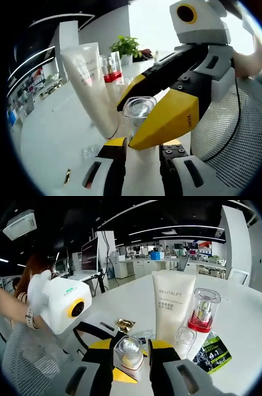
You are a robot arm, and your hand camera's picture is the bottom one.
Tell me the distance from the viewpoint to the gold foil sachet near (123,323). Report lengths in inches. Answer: In this image, the depth of the gold foil sachet near (123,323) is roughly 12.4 in.
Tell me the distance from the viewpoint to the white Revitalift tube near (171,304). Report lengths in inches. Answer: In this image, the depth of the white Revitalift tube near (171,304) is roughly 4.8 in.
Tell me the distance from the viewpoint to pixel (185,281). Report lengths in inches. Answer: In this image, the depth of pixel (185,281) is roughly 4.0 in.
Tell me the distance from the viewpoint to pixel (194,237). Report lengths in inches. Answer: In this image, the depth of pixel (194,237) is roughly 144.0 in.
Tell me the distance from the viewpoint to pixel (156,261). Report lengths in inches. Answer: In this image, the depth of pixel (156,261) is roughly 96.6 in.
